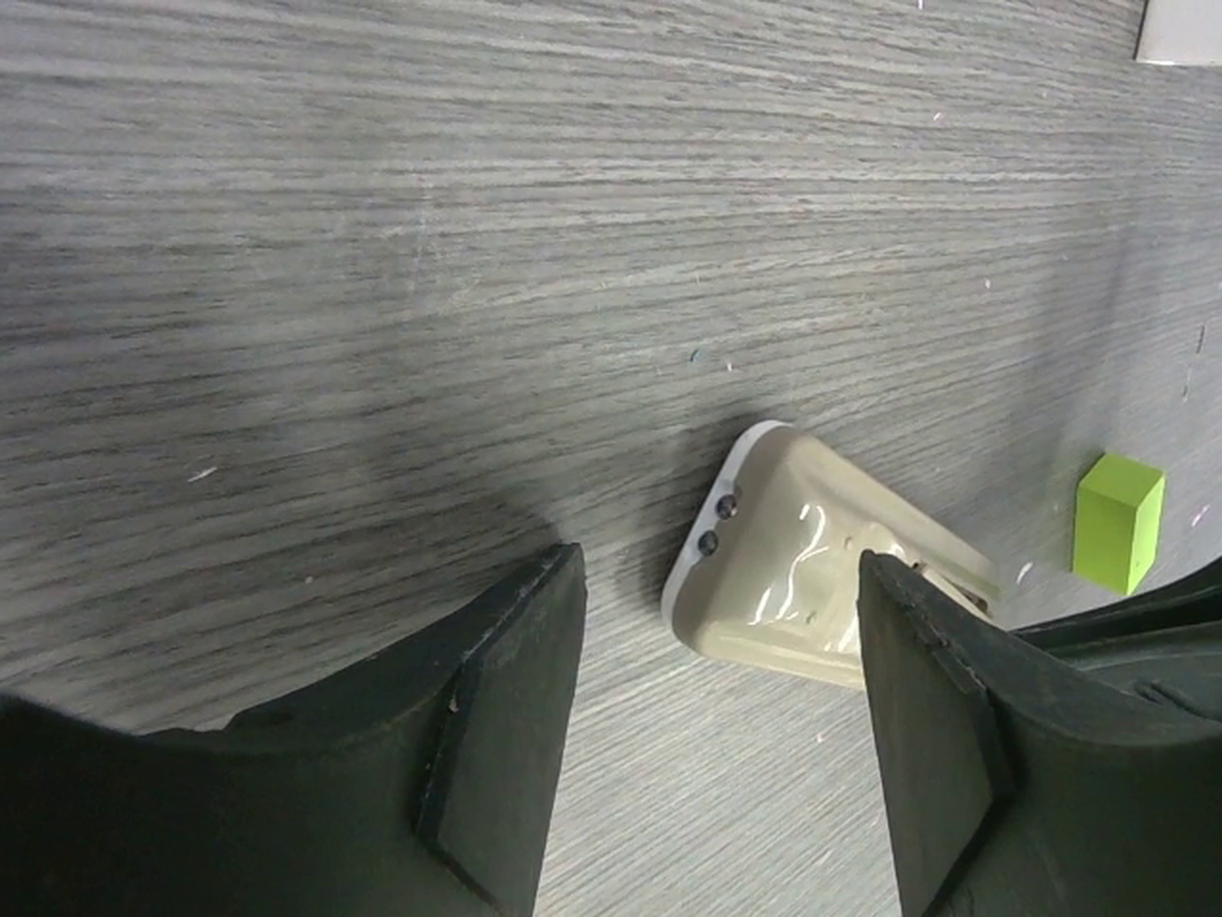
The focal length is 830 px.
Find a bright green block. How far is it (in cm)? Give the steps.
Location: (1119, 520)
Endpoints: (1109, 590), (1124, 457)
Apparent size = √((1124 − 1109)² + (590 − 457)²) = 134 px
Real size ≈ 5.5 cm
Distance from the camera = focal length × real size ÷ apparent size = 830 × 5.5 ÷ 134 = 34.1 cm
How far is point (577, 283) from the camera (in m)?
0.134
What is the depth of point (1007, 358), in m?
0.246
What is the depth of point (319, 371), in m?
0.111
